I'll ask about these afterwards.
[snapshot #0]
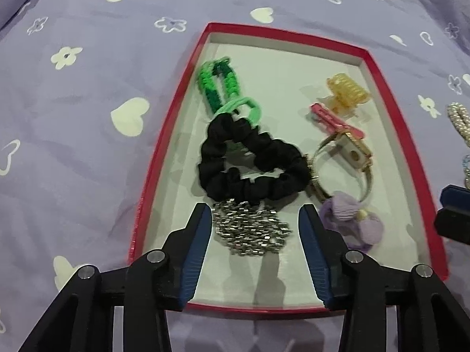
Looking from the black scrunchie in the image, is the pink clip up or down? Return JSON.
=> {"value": "up"}
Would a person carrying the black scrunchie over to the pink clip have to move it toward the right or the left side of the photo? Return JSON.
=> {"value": "right"}
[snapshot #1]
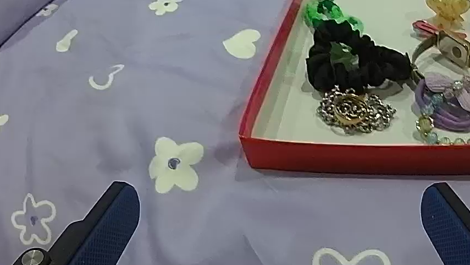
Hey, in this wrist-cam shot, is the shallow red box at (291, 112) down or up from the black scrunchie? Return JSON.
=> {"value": "down"}
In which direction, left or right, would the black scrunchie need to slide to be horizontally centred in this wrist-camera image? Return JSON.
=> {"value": "left"}
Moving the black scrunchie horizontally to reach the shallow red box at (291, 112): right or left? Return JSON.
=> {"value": "left"}
